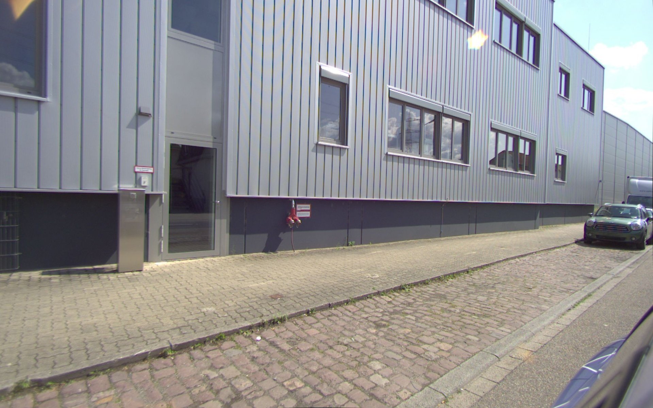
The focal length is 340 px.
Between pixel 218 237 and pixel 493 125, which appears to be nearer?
pixel 218 237

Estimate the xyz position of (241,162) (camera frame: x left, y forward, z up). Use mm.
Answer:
(1663, 6993, 743)

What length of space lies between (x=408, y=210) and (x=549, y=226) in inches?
487

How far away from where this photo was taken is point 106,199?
5.65 m

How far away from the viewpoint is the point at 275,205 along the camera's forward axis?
7727 mm

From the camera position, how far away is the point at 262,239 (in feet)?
24.8

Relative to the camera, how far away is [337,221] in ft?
29.0

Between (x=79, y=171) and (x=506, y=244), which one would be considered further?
(x=506, y=244)

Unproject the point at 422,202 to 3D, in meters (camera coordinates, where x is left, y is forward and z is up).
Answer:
(-3.24, 10.93, -0.07)

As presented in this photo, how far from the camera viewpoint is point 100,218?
5.61 meters

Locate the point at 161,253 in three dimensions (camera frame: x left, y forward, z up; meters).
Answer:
(3.39, 7.11, -1.08)

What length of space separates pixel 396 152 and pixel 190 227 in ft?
20.2

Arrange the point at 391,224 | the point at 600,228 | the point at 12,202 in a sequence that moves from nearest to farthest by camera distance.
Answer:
1. the point at 12,202
2. the point at 391,224
3. the point at 600,228

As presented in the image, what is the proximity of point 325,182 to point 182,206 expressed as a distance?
405 cm

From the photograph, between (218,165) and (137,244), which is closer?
(137,244)

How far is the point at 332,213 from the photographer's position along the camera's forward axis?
28.7 ft

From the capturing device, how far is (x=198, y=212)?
8.90 meters

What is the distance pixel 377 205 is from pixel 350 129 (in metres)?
2.31

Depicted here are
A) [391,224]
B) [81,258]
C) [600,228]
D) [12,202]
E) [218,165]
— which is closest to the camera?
[12,202]

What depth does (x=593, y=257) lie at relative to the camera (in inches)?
378

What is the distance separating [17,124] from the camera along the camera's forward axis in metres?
4.76

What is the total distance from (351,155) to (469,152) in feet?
19.1

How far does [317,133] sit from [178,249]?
4205mm
